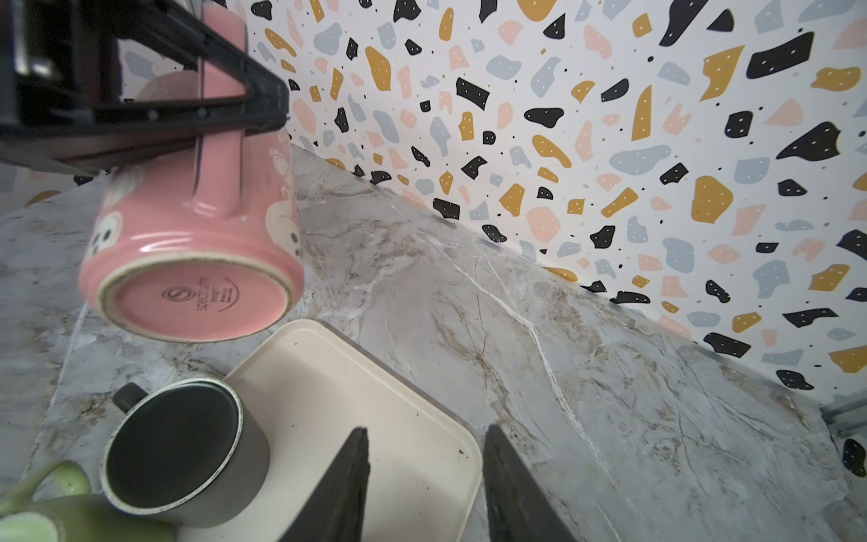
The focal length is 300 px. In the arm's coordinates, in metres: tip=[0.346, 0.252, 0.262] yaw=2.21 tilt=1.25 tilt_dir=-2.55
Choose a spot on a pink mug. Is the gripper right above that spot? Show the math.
Pink mug: pixel (194, 269)
Where the gripper would land: (382, 538)
Error right in the picture ~ -0.098 m
Error up in the picture ~ 0.062 m
Picture right, in the arm's axes = (cos(yaw), sin(yaw)) = (cos(2.21), sin(2.21)) = (-0.597, 0.803)
Picture up, in the arm's axes = (-sin(yaw), cos(yaw)) = (-0.803, -0.597)
Move = error right * picture right + error up * picture up = -0.098 * (-0.597, 0.803) + 0.062 * (-0.803, -0.597) = (0.009, -0.116) m
New position = tip + move = (0.346, 0.252) + (0.009, -0.116) = (0.355, 0.136) m
Distance to move = sqrt(0.009**2 + (-0.116)**2) = 0.116 m
Lined up (within 0.02 m)? 0.116 >= 0.02, so no
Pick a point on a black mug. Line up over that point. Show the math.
Black mug: pixel (188, 452)
Where the gripper would land: (382, 538)
Error right in the picture ~ -0.139 m
Error up in the picture ~ 0.032 m
Picture right, in the arm's axes = (cos(yaw), sin(yaw)) = (cos(2.21), sin(2.21)) = (-0.597, 0.803)
Picture up, in the arm's axes = (-sin(yaw), cos(yaw)) = (-0.803, -0.597)
Move = error right * picture right + error up * picture up = -0.139 * (-0.597, 0.803) + 0.032 * (-0.803, -0.597) = (0.057, -0.131) m
New position = tip + move = (0.346, 0.252) + (0.057, -0.131) = (0.403, 0.121) m
Distance to move = sqrt(0.057**2 + (-0.131)**2) = 0.143 m
Lined up before moving (within 0.02 m)? 0.143 >= 0.02, so no
